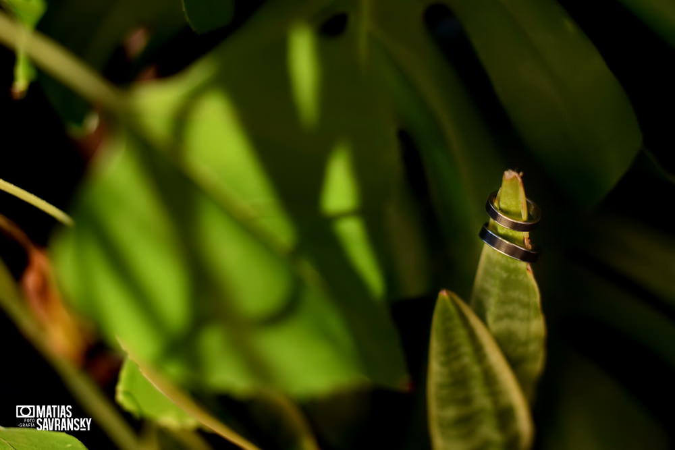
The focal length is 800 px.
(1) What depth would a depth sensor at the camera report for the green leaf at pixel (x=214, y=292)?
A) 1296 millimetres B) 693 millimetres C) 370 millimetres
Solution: C) 370 millimetres
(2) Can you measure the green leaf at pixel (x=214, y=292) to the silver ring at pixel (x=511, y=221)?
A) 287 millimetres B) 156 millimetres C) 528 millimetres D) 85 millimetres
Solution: B) 156 millimetres
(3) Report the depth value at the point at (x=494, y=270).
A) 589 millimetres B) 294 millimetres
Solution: B) 294 millimetres
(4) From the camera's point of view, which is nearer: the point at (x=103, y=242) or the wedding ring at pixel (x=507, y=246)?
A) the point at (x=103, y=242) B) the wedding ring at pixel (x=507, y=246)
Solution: B) the wedding ring at pixel (x=507, y=246)
